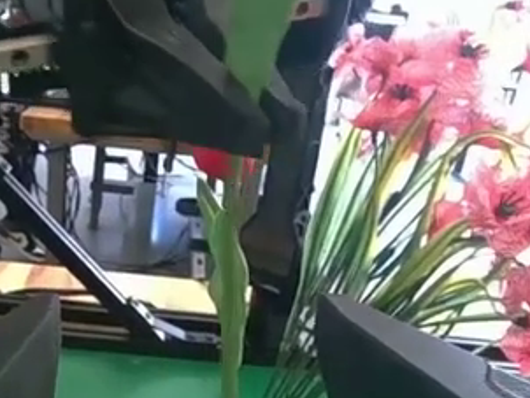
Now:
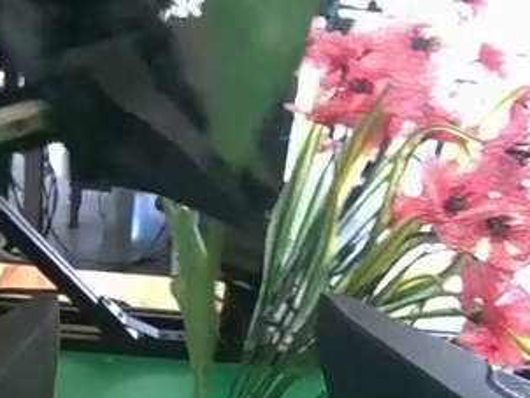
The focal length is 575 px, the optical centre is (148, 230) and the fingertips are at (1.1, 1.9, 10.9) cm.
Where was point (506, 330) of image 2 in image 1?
out of view
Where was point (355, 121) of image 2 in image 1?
[399, 127]
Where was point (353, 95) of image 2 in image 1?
[396, 101]
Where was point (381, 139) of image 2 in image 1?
[422, 145]
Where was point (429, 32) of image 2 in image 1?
[475, 40]
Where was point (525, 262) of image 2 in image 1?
out of view
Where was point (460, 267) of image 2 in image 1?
[504, 272]
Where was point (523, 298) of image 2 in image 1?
out of view
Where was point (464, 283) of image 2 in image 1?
[509, 287]
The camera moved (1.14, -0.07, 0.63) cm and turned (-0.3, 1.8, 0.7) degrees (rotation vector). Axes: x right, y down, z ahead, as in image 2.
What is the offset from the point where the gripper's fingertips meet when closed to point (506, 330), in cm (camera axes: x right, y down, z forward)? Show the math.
Match in image 1: out of view, so can't triangulate
Estimated depth ≈ 18.3 cm
Right of the camera = (x - centre x) × depth / focal length = (506 - 148) × 18.3 / 575 = 11.4 cm
Down from the camera = (y - centre y) × depth / focal length = (330 - 230) × 18.3 / 575 = 3.2 cm
From the fingertips = (right, down, depth) - fingertips = (11.4, 3.2, 18.3) - (1.1, 1.9, 10.9) = (10.3, 1.3, 7.4) cm
If I closed now, would that point be between the fingertips? no
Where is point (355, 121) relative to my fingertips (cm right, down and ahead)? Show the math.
Match in image 1: (399, 127)
Lens distortion: small
With the camera's turn undone = (399, 127) rotated by (0.3, -1.8, -0.7) degrees = (377, 122)
Disparity in x = 377 - 355 = 22 px
Pixels from centre = 377 - 148 = 229 px
Depth = (focal length × move right - pixels from centre × move ahead) / disparity = (575 × 1.14 - 229 × 0.63) / 22 = (655.5 - 144.27) / 22 = 511.23 / 22 = 23.2 cm
Right of the camera = (x - centre x) × depth / focal length = (355 - 148) × 23.2 / 575 = 8.4 cm
Down from the camera = (y - centre y) × depth / focal length = (121 - 230) × 23.2 / 575 = -4.4 cm
From the fingertips = (right, down, depth) - fingertips = (8.4, -4.4, 23.2) - (1.1, 1.9, 10.9) = (7.3, -6.3, 12.3) cm
If I closed now, would that point be between the fingertips? no
